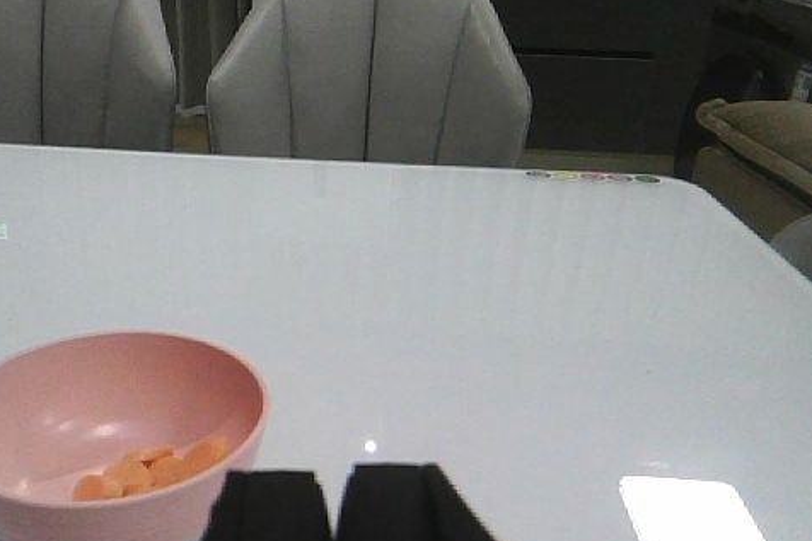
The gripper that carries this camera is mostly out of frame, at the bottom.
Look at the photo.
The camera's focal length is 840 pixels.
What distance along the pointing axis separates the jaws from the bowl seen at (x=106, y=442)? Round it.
It's 24 cm.
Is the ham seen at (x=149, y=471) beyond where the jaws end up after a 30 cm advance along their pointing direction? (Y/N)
N
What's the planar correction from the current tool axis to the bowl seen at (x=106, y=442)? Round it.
It's 10 cm left and 12 cm down.
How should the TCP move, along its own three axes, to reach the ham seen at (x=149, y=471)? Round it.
You'd move 8 cm left, 13 cm down and 23 cm forward.
